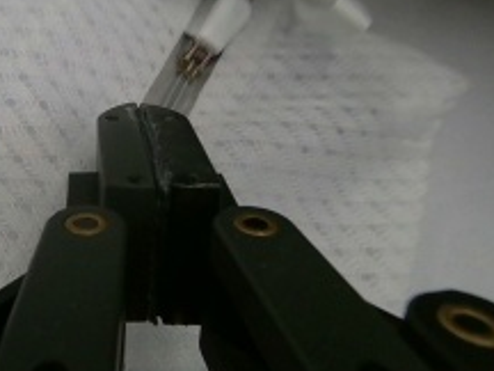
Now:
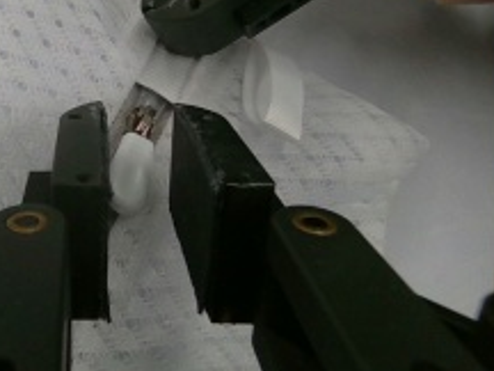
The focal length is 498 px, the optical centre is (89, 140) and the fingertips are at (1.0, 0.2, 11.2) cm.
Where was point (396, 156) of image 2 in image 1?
[436, 95]
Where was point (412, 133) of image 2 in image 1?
[449, 74]
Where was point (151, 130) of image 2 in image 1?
[197, 71]
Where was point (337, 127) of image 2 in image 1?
[376, 68]
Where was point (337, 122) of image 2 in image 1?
[375, 63]
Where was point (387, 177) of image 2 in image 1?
[430, 115]
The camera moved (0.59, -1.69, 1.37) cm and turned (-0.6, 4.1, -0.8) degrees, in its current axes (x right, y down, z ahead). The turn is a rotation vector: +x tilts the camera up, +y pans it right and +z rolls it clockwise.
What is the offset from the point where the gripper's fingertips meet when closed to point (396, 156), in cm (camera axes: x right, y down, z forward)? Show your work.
Match in image 1: (436, 95)
Lens distortion: small
With the camera's turn undone = (436, 95) rotated by (0.6, -4.1, 0.8) degrees = (386, 96)
Disparity in y = 96 - 156 = -60 px
Pixels from centre = 96 - 140 = -44 px
Depth = (focal length * move down - pixels from centre * move ahead) / disparity = (498 * (-1.69) - (-44) * 1.37) / (-60) = (-841.62 - (-60.28)) / (-60) = -781.34 / (-60) = 13.0 cm
Right of the camera = (x - centre x) * depth / focal length = (396 - 89) * 13.0 / 498 = 8.0 cm
Down from the camera = (y - centre y) * depth / focal length = (156 - 140) * 13.0 / 498 = 0.4 cm
Offset = (right, down, depth) - fingertips = (8.0, 0.4, 13.0) - (1.0, 0.2, 11.2) = (7.0, 0.2, 1.8) cm
Between the fingers? no
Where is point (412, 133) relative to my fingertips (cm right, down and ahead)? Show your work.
Match in image 1: (449, 74)
Lens distortion: small
With the camera's turn undone = (449, 74) rotated by (0.6, -4.1, 0.8) degrees = (399, 76)
Disparity in y = 76 - 133 = -57 px
Pixels from centre = 76 - 140 = -64 px
Depth = (focal length * move down - pixels from centre * move ahead) / disparity = (498 * (-1.69) - (-64) * 1.37) / (-57) = (-841.62 - (-87.68)) / (-57) = -753.94 / (-57) = 13.2 cm
Right of the camera = (x - centre x) * depth / focal length = (412 - 89) * 13.2 / 498 = 8.6 cm
Down from the camera = (y - centre y) * depth / focal length = (133 - 140) * 13.2 / 498 = -0.2 cm
Offset = (right, down, depth) - fingertips = (8.6, -0.2, 13.2) - (1.0, 0.2, 11.2) = (7.6, -0.4, 2.0) cm
Between the fingers? no
